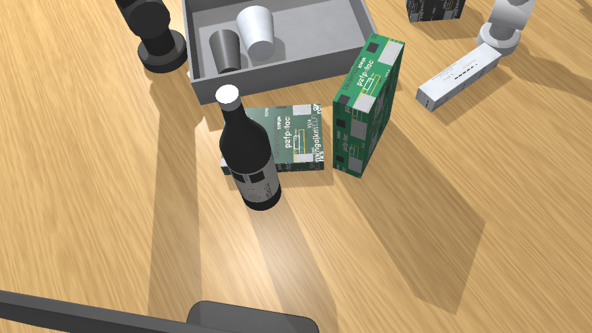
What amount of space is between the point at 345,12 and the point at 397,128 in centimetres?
34.7

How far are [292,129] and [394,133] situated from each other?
20.7 centimetres

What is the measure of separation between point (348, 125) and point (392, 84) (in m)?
0.13

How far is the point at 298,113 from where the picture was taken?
84.6 centimetres

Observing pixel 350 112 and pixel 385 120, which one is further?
pixel 385 120

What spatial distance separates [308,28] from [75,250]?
27.17 inches

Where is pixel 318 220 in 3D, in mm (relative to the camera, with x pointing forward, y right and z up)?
(770, 42, -99)

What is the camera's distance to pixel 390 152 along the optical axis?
82.7 cm

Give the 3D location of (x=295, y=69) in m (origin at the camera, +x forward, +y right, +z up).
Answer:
(0.883, -0.001, 0.203)

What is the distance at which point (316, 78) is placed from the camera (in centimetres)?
92.1

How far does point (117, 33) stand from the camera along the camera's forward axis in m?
1.05

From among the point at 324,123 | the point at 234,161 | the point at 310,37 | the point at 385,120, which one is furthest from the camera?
the point at 310,37

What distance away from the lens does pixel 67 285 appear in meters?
0.75

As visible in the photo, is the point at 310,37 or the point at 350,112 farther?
the point at 310,37

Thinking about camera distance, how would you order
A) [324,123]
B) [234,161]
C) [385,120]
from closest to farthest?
[234,161]
[385,120]
[324,123]

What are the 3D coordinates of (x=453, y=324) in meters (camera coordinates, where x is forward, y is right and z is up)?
(0.669, 0.251, -0.252)

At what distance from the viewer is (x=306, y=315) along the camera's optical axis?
0.69 metres

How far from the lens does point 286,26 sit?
1.01 m

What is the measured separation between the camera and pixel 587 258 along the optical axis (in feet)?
2.30

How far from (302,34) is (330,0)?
5.08 inches

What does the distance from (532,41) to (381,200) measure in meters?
0.52

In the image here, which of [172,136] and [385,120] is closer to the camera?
[385,120]

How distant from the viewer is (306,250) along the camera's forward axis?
74.5 cm
